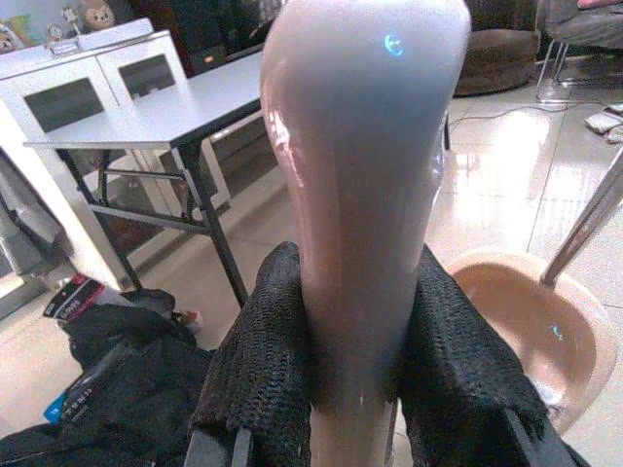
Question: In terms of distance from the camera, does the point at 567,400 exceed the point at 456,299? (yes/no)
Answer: yes

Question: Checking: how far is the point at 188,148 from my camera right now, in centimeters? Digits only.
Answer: 72.7

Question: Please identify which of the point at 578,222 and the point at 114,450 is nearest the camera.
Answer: point at 578,222

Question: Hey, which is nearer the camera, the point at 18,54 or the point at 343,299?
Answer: point at 343,299

